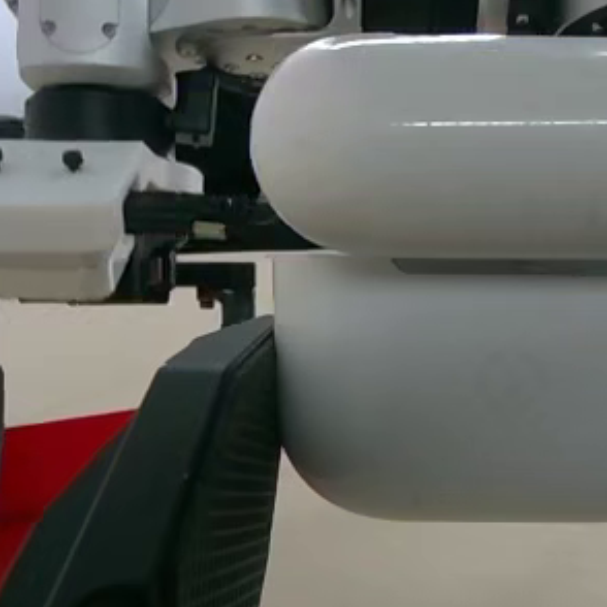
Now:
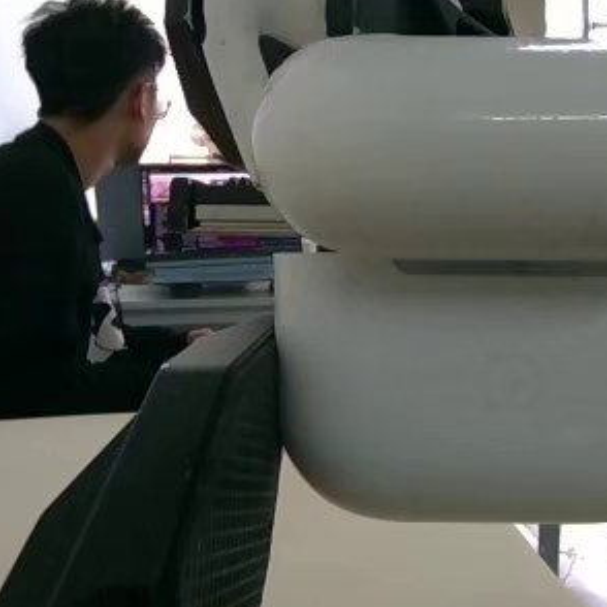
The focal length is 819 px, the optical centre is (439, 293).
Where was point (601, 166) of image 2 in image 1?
moved
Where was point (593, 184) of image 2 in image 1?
moved
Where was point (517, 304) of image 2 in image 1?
moved
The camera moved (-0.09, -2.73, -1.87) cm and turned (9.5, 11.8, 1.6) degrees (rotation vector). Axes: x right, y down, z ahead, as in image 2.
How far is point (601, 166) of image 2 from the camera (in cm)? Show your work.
Same point in image 1: it moved, so can't triangulate
Estimated depth ≈ 7.2 cm
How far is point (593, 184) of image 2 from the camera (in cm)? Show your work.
Same point in image 1: it moved, so can't triangulate
Estimated depth ≈ 7.3 cm
